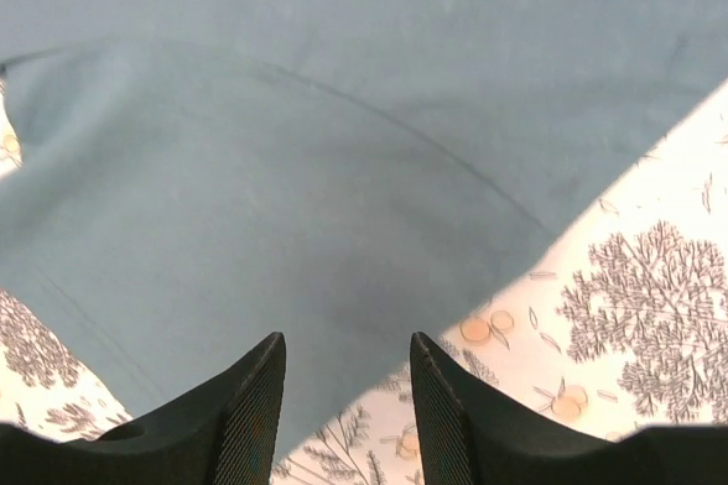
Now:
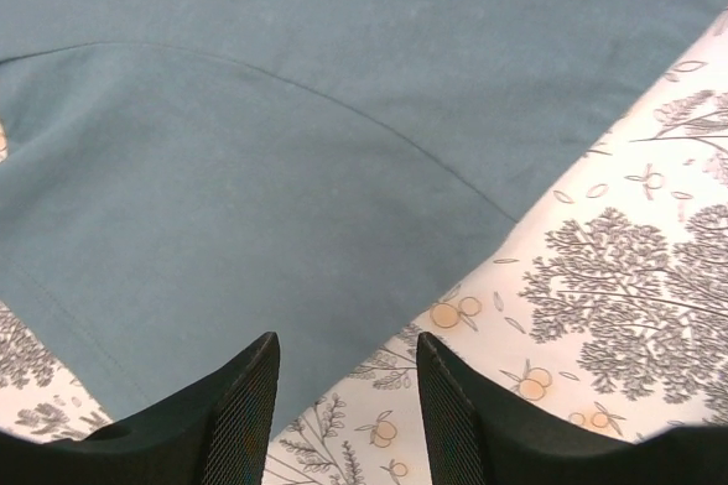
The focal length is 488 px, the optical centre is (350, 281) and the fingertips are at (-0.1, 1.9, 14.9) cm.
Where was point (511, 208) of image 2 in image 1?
[551, 221]
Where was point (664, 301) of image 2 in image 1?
[717, 320]
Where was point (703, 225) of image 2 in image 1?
out of view
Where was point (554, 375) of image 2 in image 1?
[591, 394]
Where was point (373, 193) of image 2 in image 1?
[401, 203]
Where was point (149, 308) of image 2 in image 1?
[170, 316]
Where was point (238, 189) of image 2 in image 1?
[257, 197]
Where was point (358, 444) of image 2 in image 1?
[383, 455]
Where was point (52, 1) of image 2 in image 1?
out of view
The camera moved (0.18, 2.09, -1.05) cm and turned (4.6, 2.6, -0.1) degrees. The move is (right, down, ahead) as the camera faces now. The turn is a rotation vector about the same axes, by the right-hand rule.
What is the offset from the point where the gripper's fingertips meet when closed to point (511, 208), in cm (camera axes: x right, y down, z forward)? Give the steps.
Match in image 1: (551, 221)
Lens distortion: small
Corrected for the turn = (551, 221) rotated by (-4.6, -2.6, 0.1) degrees = (524, 261)
Disparity in y = 261 − 208 = 53 px
Pixels from centre = 261 − 281 = -20 px
Depth = (focal length × move down − pixels from centre × move ahead) / disparity = (488 × 2.09 − (-20) × (-1.05)) / 53 = (1019.92 − 21) / 53 = 998.92 / 53 = 18.8 cm
Right of the camera = (x − centre x) × depth / focal length = (511 − 350) × 18.8 / 488 = 6.2 cm
Down from the camera = (y − centre y) × depth / focal length = (208 − 281) × 18.8 / 488 = -2.8 cm
From the fingertips = (right, down, depth) − fingertips = (6.2, -2.8, 18.8) − (-0.1, 1.9, 14.9) = (6.3, -4.7, 3.9) cm
If I closed now, would that point be between the fingertips? no
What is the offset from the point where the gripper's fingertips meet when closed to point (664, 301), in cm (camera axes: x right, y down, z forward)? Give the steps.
Match in image 1: (717, 320)
Lens distortion: small
Corrected for the turn = (717, 320) rotated by (-4.6, -2.6, 0.1) degrees = (687, 358)
Disparity in y = 358 − 301 = 57 px
Pixels from centre = 358 − 281 = 77 px
Depth = (focal length × move down − pixels from centre × move ahead) / disparity = (488 × 2.09 − 77 × (-1.05)) / 57 = (1019.92 − (-80.85)) / 57 = 1100.77 / 57 = 19.3 cm
Right of the camera ≈ 12.6 cm
Down from the camera ≈ 0.8 cm
From the fingertips = (right, down, depth) − fingertips = (12.6, 0.8, 19.3) − (-0.1, 1.9, 14.9) = (12.7, -1.1, 4.4) cm
If I closed now, would that point be between the fingertips? no
